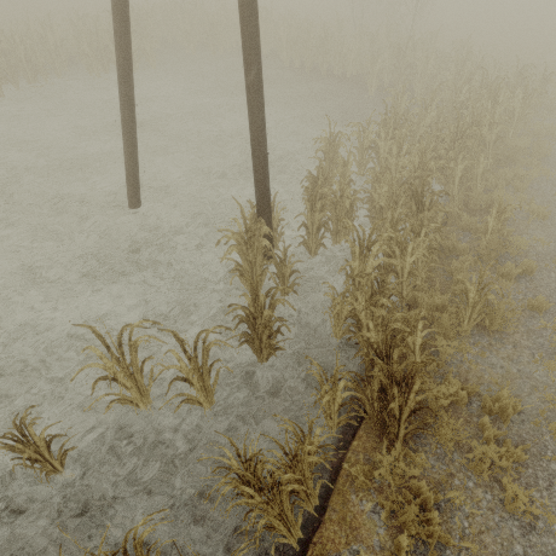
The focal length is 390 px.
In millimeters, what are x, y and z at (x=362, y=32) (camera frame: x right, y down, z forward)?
(3999, -11190, 18829)

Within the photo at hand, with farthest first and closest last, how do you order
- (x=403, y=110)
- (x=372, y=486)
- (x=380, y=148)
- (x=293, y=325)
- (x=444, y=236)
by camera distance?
(x=403, y=110) > (x=380, y=148) > (x=444, y=236) > (x=293, y=325) > (x=372, y=486)

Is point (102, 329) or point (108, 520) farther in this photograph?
point (102, 329)

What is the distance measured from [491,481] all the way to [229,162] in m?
10.4

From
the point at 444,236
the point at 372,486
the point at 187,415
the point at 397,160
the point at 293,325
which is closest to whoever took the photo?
the point at 372,486

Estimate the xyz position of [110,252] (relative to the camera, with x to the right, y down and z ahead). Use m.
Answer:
(-3.50, -0.49, 8.80)

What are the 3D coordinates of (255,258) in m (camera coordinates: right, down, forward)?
(-0.35, -0.30, 6.82)

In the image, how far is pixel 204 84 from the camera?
1744 centimetres

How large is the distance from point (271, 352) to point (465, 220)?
18.7 feet

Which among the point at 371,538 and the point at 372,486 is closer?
the point at 371,538

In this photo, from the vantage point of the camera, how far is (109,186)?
36.1 ft

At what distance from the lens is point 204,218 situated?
9.75 meters

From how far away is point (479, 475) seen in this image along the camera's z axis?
14.5 feet

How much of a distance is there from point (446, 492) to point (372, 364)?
179 centimetres

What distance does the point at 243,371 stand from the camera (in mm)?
6187

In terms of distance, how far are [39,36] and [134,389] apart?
1702 centimetres

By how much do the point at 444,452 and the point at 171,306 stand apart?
17.3 feet

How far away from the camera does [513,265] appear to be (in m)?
7.07

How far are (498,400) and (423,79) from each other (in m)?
14.1

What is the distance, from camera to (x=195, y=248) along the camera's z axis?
8.83m

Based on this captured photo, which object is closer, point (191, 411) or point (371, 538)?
point (371, 538)

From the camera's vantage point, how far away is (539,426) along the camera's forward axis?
4.83 meters

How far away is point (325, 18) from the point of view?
2618cm
